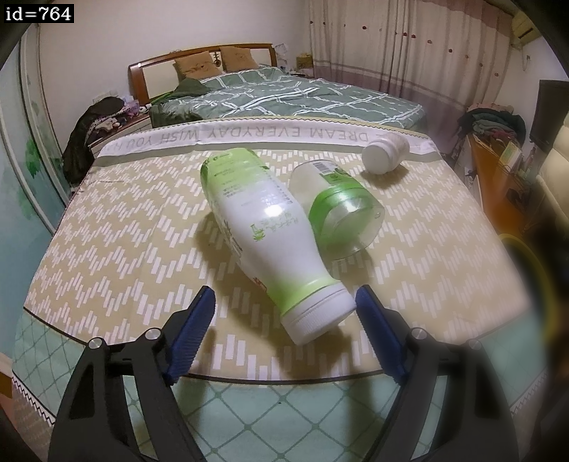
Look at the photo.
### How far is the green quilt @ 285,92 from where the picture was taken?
128.9 cm

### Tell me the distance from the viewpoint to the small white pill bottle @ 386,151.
22.3 cm

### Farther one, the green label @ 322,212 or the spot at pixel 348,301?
The green label @ 322,212

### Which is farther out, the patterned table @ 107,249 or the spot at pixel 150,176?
The spot at pixel 150,176

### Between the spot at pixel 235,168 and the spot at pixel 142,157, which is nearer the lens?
The spot at pixel 235,168

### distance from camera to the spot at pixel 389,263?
16.3 cm

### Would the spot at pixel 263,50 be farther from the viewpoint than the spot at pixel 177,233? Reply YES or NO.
YES

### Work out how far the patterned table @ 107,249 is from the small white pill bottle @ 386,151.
32.0 cm

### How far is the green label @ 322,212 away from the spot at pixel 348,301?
6.5 cm

